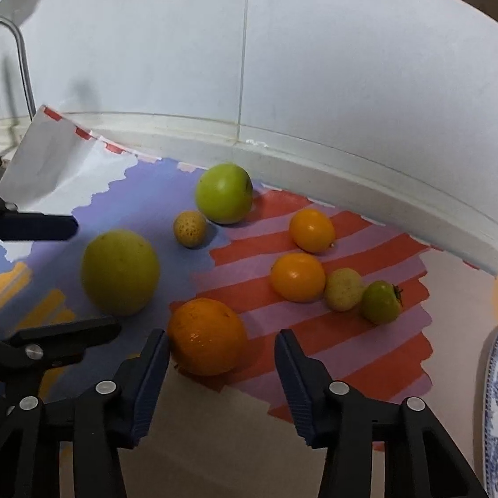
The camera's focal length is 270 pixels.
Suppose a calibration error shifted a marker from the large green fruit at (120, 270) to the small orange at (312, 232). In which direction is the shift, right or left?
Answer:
Right.
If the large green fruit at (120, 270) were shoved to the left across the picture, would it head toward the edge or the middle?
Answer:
The edge.
